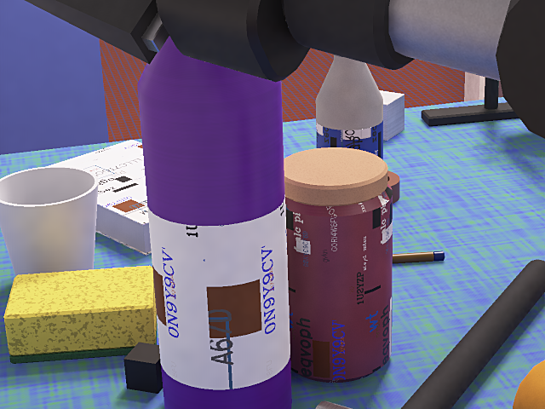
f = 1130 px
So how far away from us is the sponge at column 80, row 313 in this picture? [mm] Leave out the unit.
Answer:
834
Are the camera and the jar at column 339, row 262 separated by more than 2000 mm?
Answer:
No
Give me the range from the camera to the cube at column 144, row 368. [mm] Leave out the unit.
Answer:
796
